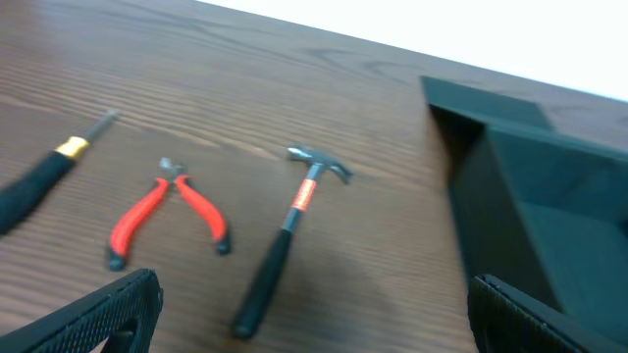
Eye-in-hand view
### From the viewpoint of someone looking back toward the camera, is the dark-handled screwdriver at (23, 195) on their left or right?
right

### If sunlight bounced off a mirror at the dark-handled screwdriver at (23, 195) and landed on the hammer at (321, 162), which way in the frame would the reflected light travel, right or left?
right

